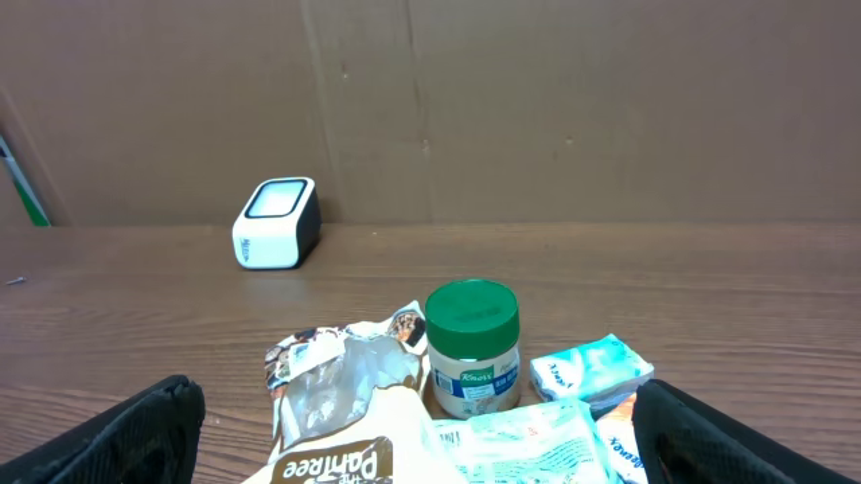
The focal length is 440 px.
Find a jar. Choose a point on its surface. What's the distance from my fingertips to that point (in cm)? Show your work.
Where the fingertips would meet: pixel (425, 400), depth ≈ 9.5 cm
Jar: pixel (471, 308), depth ≈ 29.8 cm
Forward = object depth − fingertip depth = 29.8 − 9.5 = 20.3 cm
Right of the fingertips ≈ 3.1 cm
Down from the fingertips ≈ 1.2 cm
Straight-line distance = √(forward² + right² + down²) = √(20.3² + 3.1² + 1.2²) = 20.6 cm
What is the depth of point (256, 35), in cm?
60.9
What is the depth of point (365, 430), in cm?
26.0
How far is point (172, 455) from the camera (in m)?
0.08
